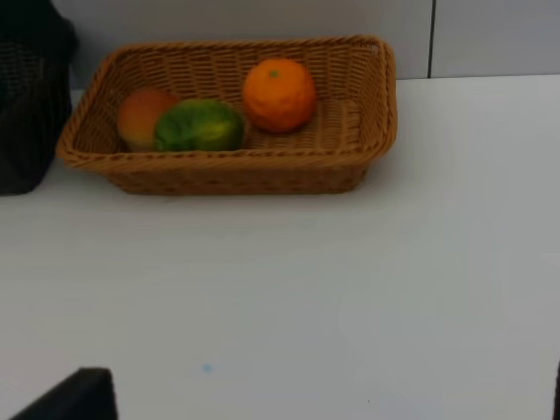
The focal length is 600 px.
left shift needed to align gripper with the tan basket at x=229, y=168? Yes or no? Yes
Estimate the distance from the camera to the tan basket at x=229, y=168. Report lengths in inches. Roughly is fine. 20 inches
